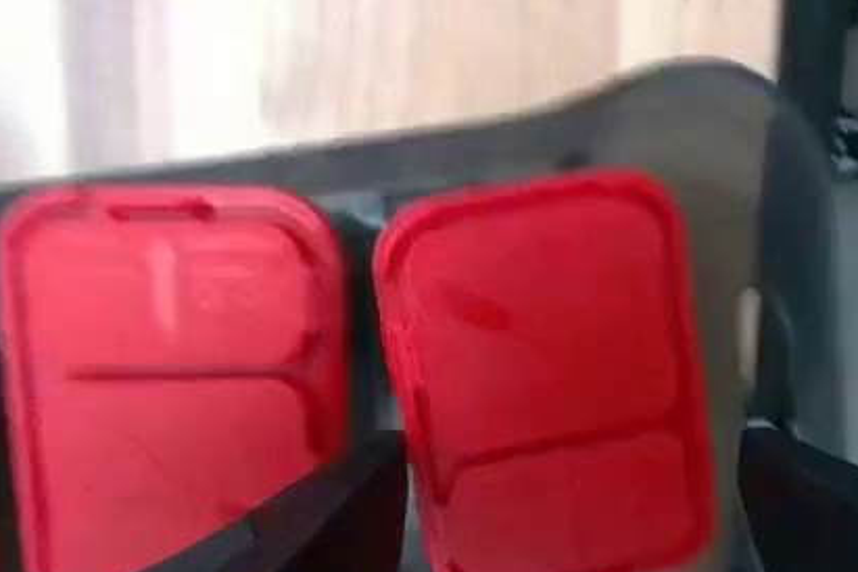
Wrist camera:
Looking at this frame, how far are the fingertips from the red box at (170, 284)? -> I estimate 6.5cm.
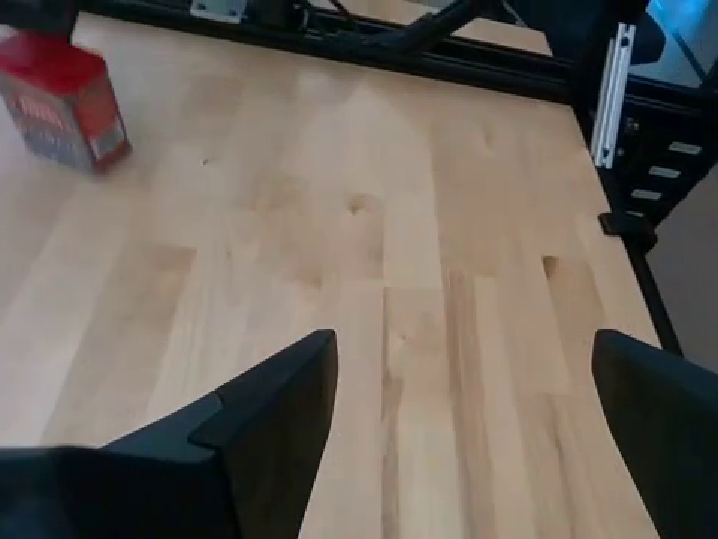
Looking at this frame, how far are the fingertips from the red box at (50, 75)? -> I estimate 35.5cm.
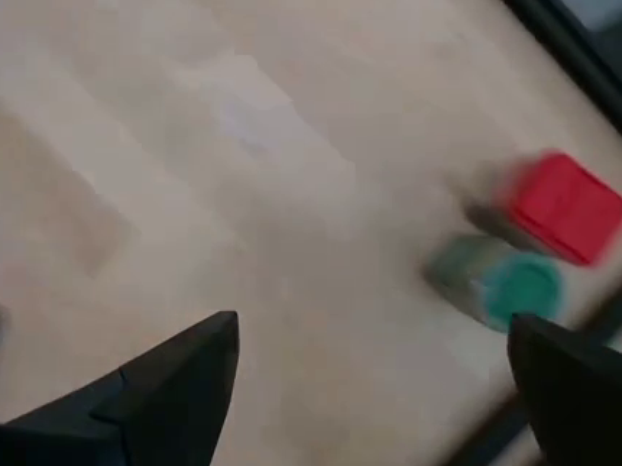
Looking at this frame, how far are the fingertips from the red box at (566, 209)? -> I estimate 20.4cm.
